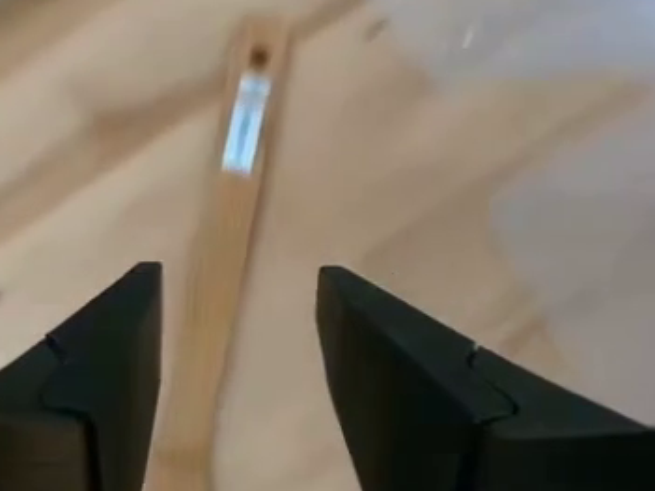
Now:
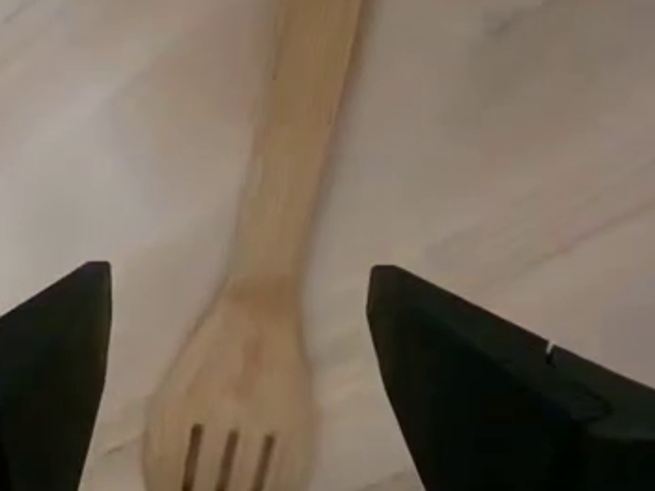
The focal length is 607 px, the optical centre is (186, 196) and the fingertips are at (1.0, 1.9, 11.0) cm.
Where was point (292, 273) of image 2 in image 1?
[205, 445]
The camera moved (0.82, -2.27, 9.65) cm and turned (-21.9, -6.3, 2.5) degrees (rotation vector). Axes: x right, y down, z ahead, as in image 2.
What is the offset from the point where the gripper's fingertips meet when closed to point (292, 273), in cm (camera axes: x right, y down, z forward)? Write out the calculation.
Match in image 1: (205, 445)
Lens distortion: small
Corrected for the turn = (205, 445) rotated by (21.9, 6.3, -2.5) degrees = (274, 199)
Shift in y = 199 - 273 = -74 px
Pixels from centre = 199 - 196 = 3 px
Depth = (focal length × move down - pixels from centre × move ahead) / shift = (607 × (-2.27) - 3 × 9.65) / (-74) = (-1377.89 - 28.95) / (-74) = -1406.84 / (-74) = 19.0 cm
Right of the camera = (x - centre x) × depth / focal length = (292 - 186) × 19.0 / 607 = 3.3 cm
Down from the camera = (y - centre y) × depth / focal length = (273 - 196) × 19.0 / 607 = 2.4 cm
From the fingertips = (right, down, depth) - fingertips = (3.3, 2.4, 19.0) - (1.0, 1.9, 11.0) = (2.3, 0.5, 8.0) cm
If I closed now, would that point be between the fingertips? no
